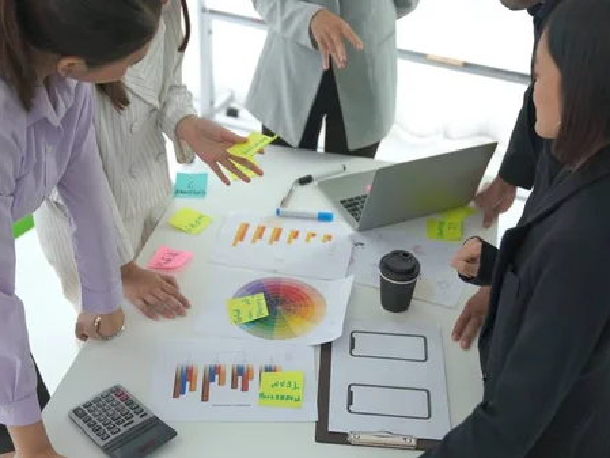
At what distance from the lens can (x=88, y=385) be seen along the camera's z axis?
1259 mm

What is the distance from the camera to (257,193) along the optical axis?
175 cm

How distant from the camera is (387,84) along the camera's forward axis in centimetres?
204

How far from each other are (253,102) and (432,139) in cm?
145

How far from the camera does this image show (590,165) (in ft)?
3.17

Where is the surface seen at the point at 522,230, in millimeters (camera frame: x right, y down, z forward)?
(297, 2, 1066)

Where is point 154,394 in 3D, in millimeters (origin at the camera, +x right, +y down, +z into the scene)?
(-241, 265, 1244)

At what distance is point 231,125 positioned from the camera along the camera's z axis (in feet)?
11.3

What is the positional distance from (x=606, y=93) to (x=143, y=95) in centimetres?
87

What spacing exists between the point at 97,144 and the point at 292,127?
27.1 inches

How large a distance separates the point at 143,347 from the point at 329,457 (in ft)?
1.26

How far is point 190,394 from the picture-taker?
125cm

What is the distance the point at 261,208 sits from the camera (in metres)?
1.70

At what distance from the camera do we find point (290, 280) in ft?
4.90

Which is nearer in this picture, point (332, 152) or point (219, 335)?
point (219, 335)

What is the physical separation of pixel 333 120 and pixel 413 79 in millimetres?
1260

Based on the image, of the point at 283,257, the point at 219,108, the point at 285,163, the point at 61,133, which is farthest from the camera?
the point at 219,108

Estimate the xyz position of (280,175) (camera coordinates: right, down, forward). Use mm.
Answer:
(-57, -124, 1820)

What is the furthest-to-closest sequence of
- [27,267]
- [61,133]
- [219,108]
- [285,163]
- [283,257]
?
[219,108] → [27,267] → [285,163] → [283,257] → [61,133]

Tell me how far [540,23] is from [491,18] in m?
1.61

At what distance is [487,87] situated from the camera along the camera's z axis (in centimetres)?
316

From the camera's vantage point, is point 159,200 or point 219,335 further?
point 159,200
